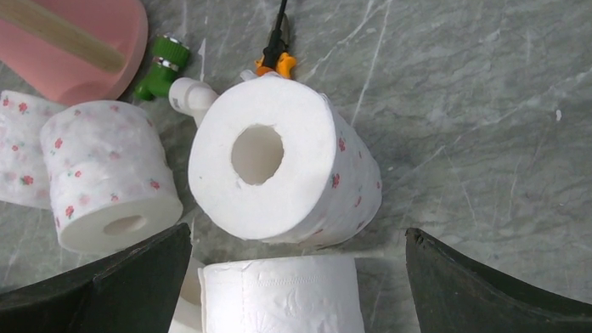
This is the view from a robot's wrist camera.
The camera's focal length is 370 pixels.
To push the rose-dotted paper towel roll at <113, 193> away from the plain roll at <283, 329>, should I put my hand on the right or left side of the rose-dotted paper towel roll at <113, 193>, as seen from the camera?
right

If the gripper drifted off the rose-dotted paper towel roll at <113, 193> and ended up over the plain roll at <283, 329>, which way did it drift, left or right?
right

